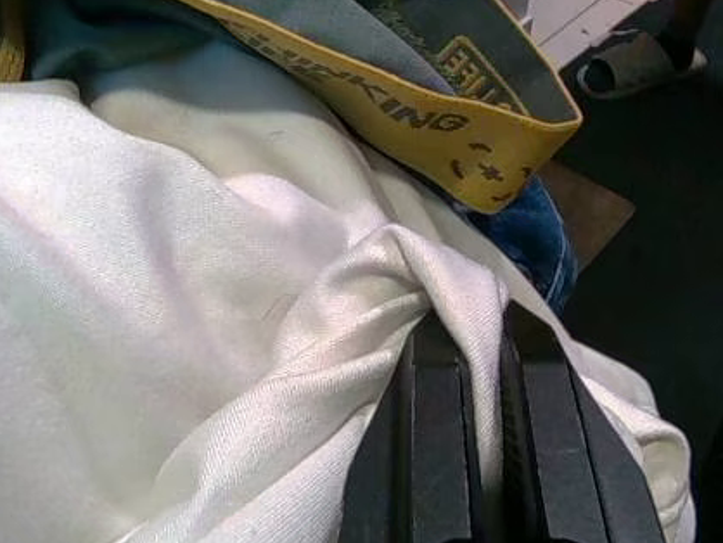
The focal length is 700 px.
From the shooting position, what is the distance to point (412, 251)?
0.348 feet

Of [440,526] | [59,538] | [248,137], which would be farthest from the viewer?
[248,137]

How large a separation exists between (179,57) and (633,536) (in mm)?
132

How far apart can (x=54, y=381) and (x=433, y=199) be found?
0.313 feet

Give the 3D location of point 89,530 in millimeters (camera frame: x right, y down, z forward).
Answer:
(-36, 34, 97)

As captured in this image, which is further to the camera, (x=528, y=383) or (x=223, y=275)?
(x=223, y=275)

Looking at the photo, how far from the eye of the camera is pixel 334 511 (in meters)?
0.082

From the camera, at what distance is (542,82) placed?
0.159m

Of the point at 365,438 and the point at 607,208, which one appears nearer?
the point at 365,438

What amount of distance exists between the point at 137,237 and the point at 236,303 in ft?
0.060

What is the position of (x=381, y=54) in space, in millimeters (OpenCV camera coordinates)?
(4, -49, 155)

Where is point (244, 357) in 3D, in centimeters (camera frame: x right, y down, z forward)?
(-1.8, 1.3, 11.0)

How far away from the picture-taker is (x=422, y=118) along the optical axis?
0.488ft

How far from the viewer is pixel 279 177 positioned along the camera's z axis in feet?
0.467

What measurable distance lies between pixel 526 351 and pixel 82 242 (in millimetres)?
68

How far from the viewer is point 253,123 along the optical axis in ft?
0.497

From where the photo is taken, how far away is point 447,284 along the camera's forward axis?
0.100 m

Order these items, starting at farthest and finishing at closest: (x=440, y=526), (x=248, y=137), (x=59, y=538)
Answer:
1. (x=248, y=137)
2. (x=59, y=538)
3. (x=440, y=526)

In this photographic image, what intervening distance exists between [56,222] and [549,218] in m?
0.176

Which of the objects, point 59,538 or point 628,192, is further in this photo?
point 628,192

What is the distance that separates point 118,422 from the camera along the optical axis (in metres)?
0.100

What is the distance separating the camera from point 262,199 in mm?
130

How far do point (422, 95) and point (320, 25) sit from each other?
0.031m
